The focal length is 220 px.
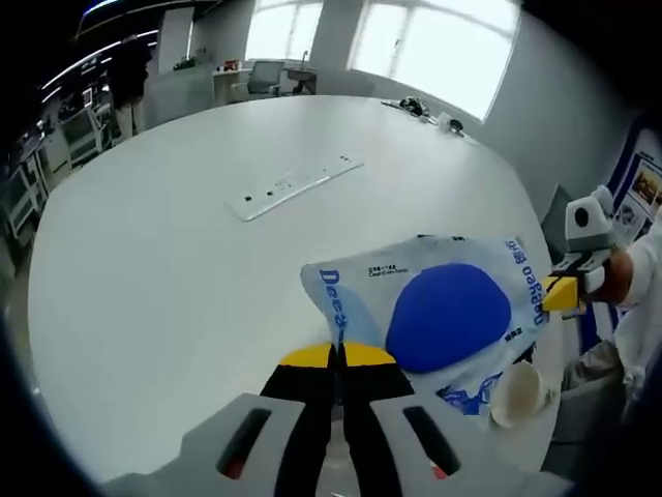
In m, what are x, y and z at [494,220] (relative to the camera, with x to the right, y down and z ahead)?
(0.388, -0.065, 0.433)

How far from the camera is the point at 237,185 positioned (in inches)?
11.85

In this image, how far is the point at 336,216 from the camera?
11.73 inches

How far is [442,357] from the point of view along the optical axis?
136 millimetres

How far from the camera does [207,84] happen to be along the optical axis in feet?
2.785

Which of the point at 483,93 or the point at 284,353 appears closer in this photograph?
the point at 284,353

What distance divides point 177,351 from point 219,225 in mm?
160

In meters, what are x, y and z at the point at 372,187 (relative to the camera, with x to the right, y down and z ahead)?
(0.063, -0.104, 0.374)

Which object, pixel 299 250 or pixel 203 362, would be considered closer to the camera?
pixel 203 362

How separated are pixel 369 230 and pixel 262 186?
0.173 m

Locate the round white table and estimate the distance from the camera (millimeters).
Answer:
(155, 269), 181 millimeters

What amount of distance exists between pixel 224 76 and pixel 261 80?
2.095 ft

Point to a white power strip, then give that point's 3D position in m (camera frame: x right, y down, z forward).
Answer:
(294,186), at (-0.067, -0.092, 0.325)

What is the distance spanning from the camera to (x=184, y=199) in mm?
259

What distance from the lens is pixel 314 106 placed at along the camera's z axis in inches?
29.06

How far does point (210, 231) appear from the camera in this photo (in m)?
0.234

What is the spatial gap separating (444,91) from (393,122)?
1.615 metres

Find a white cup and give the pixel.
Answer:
[517,393]

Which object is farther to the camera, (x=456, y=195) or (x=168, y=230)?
(x=456, y=195)

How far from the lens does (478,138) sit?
1.690m
